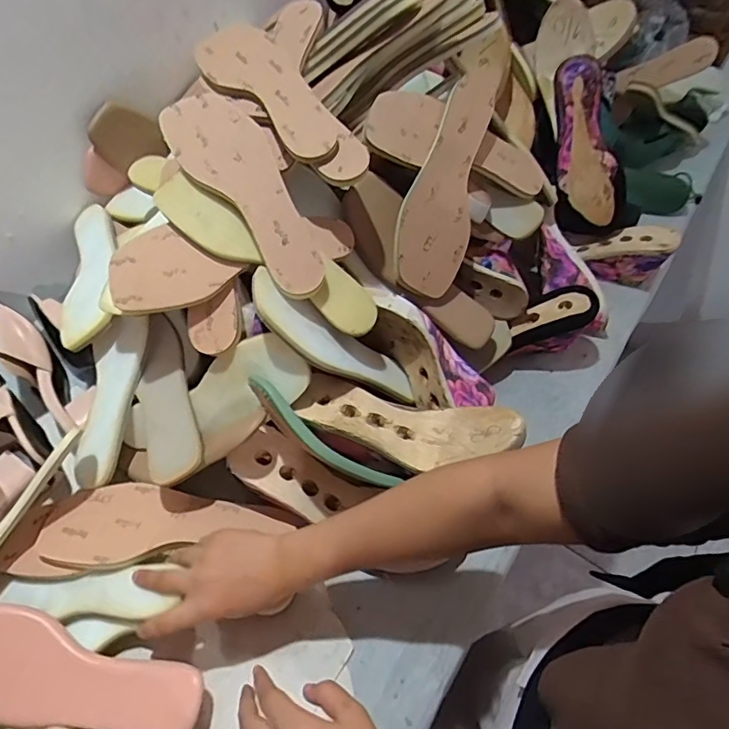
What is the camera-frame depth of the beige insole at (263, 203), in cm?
52.2
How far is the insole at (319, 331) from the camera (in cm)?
54.8
